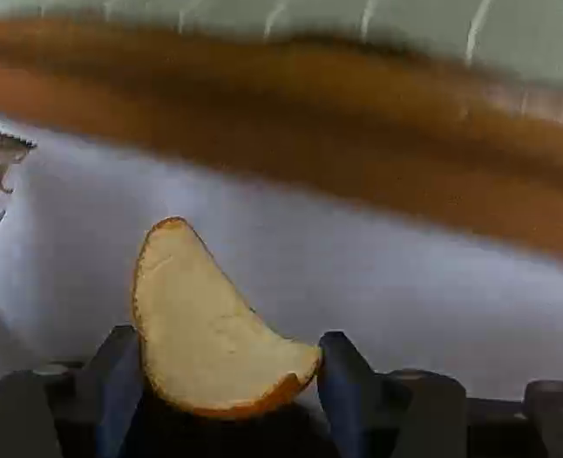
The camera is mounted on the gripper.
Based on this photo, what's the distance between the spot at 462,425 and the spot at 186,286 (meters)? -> 0.077 meters
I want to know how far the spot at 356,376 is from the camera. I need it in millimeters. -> 103 millimeters
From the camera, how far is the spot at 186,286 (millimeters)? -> 142 millimeters
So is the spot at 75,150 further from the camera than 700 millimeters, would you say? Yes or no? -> no
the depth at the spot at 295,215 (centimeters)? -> 28.8 centimeters
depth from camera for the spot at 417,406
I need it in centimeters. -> 8.6 centimeters
